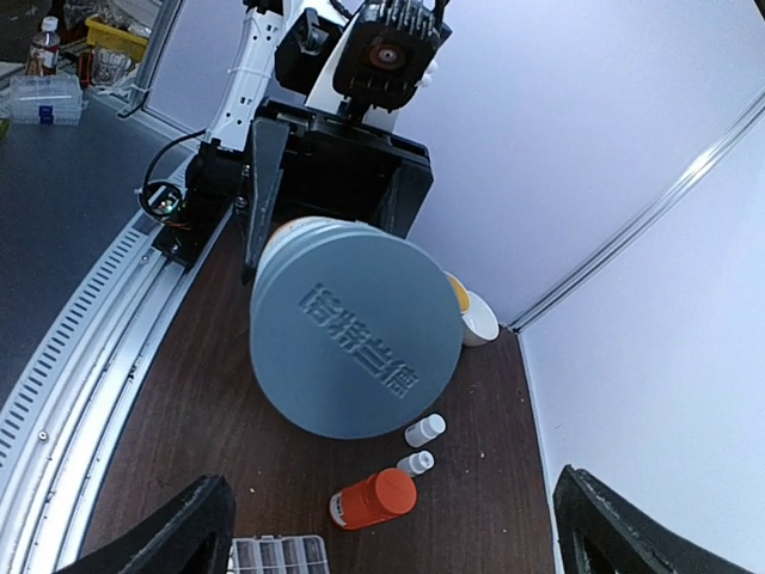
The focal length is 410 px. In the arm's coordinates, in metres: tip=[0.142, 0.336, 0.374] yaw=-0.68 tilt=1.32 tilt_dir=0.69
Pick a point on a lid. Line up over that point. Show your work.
Lid: at (395, 487)
Where the gripper would land: (168, 565)
Offset right in the picture ≈ 0.187 m
Offset up in the picture ≈ 0.112 m
Picture right, in the arm's axes = (cos(yaw), sin(yaw)) = (cos(-0.68), sin(-0.68)) = (0.778, -0.629)
Picture up, in the arm's axes = (-sin(yaw), cos(yaw)) = (0.629, 0.778)
Move = offset right * picture right + offset up * picture up = 0.187 * (0.778, -0.629) + 0.112 * (0.629, 0.778) = (0.216, -0.030) m
Target = tip + move = (0.142, 0.336) + (0.216, -0.030) = (0.358, 0.306) m
Length of the move = sqrt(0.216^2 + (-0.030)^2) = 0.218 m
Lined up already (within 0.02 m)? 0.218 >= 0.02, so no
